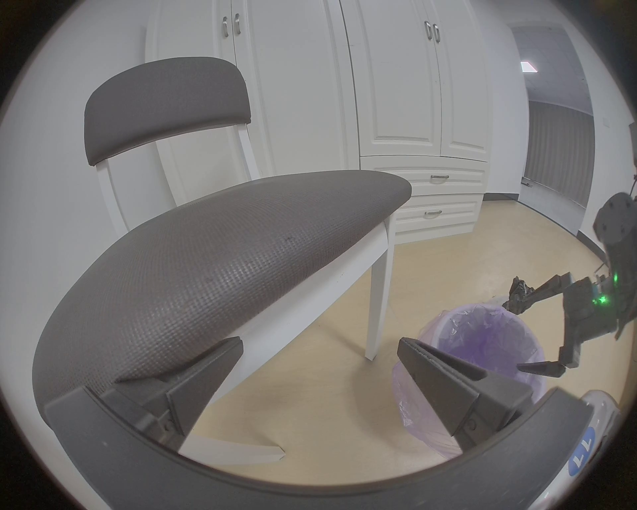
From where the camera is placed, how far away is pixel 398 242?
33.97 inches

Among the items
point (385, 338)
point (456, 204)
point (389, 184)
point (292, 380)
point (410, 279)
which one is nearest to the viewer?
point (389, 184)

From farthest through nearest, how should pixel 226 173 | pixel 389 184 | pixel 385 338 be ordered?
pixel 226 173
pixel 385 338
pixel 389 184

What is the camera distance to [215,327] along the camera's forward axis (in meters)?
0.064

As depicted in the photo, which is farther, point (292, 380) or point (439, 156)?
point (439, 156)

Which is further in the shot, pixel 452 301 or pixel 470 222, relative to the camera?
pixel 470 222

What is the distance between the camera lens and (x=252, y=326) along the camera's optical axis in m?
0.100

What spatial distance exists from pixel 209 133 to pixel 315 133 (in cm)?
38.9

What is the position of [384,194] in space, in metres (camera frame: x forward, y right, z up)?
(0.143, 0.059, 0.055)

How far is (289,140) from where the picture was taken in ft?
1.779

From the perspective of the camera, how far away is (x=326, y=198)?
125 millimetres

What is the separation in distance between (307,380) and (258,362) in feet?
1.226

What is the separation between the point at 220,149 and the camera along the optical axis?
51.9 centimetres

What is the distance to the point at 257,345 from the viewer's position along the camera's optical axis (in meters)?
0.104

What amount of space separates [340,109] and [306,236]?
0.659m

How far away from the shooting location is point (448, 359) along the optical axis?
0.180 ft

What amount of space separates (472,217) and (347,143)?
86.3 cm

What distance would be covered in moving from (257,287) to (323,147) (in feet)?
2.122

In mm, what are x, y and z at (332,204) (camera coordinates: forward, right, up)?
(115, 10, 36)

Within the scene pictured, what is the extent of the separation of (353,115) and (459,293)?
77.6 centimetres

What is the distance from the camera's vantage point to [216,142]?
19.76 inches

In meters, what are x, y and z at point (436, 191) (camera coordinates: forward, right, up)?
(0.690, 0.562, 0.310)

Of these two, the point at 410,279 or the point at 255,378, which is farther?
the point at 410,279
